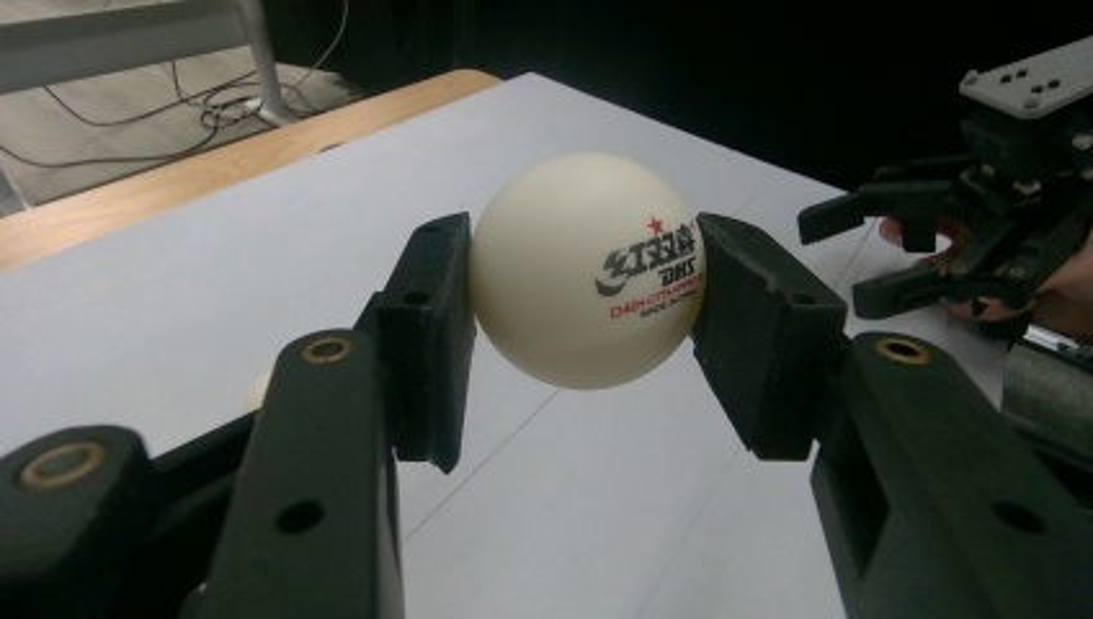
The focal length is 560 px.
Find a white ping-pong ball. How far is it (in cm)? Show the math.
Location: (586, 272)
Edges: (587, 153), (587, 388)
Size in pixels = 388 - 153 = 235 px
Actual size ~ 4.4 cm
Depth = focal length * actual size / size in pixels = 560 * 4.4 / 235 = 10.5 cm
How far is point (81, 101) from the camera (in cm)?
190.5
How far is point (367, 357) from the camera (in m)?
0.075
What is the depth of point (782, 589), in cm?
23.3
